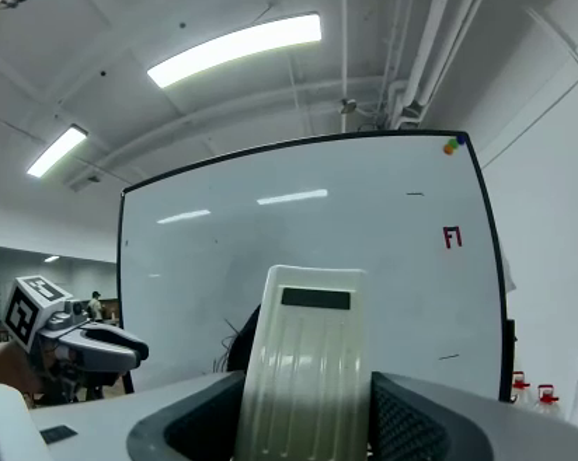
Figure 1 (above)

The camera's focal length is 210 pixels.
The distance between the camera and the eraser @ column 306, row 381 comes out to 0.07m.
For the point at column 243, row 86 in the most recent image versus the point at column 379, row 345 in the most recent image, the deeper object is the point at column 243, row 86 in the most recent image.
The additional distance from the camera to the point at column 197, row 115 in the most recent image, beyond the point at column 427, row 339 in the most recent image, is 2.10m.
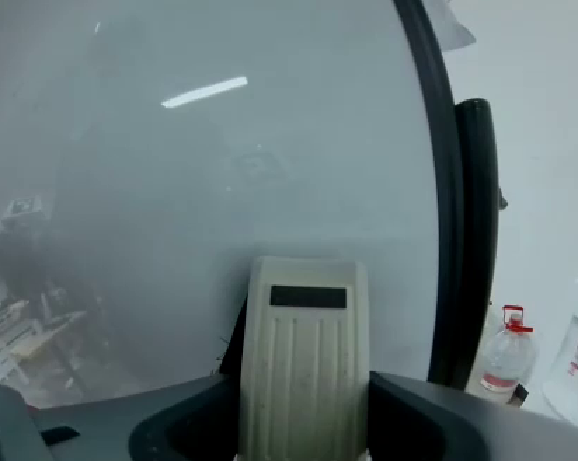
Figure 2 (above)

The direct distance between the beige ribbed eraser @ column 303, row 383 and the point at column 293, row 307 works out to 0.03m.
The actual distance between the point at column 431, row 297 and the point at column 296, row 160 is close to 0.12m.
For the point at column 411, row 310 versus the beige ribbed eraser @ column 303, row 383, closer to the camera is the beige ribbed eraser @ column 303, row 383.
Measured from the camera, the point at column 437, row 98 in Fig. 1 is 2.00m away.
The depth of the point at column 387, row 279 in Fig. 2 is 0.12m.
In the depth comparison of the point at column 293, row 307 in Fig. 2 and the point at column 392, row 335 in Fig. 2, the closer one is the point at column 293, row 307 in Fig. 2.
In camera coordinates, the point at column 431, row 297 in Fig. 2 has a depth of 0.12m.
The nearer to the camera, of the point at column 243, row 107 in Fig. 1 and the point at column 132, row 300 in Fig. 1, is the point at column 132, row 300 in Fig. 1.
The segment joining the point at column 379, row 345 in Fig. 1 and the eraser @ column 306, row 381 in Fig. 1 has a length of 0.48m.
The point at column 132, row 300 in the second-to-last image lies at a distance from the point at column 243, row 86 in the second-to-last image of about 2.53m.
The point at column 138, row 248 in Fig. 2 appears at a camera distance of 0.12m.
